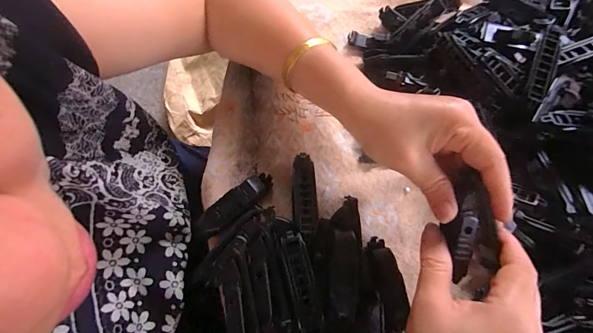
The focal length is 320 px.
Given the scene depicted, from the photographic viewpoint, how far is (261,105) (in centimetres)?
33.4

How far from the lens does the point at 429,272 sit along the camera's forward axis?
213 mm

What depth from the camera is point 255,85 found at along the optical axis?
0.340 m

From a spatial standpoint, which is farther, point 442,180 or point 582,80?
point 582,80

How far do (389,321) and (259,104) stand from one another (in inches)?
9.11

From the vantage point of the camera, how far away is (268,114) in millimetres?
332

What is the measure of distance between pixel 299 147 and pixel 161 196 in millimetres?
144

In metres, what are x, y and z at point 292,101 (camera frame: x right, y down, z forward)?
(-0.004, -0.069, 0.338)

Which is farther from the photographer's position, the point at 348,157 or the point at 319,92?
the point at 348,157

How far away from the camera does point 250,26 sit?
0.931 feet

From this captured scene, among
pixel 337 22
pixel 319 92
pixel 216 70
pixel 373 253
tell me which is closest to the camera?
pixel 319 92

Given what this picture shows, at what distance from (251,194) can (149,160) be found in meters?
0.116

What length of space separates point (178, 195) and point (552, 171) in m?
0.342

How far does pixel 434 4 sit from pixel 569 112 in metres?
0.160

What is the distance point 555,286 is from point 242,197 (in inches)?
10.55

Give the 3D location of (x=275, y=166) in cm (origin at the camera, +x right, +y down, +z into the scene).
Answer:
(-2.1, 0.0, 31.8)

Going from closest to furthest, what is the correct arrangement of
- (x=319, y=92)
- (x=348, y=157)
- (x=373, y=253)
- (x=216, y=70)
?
(x=319, y=92) < (x=373, y=253) < (x=348, y=157) < (x=216, y=70)

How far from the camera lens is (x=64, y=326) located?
238 millimetres

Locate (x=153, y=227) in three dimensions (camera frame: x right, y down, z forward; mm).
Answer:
(-133, 56, 298)

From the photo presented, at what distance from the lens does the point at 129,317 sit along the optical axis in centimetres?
27.5

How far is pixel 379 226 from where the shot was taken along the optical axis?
12.05 inches

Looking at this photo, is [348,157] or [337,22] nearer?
[348,157]

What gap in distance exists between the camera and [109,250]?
28.3cm
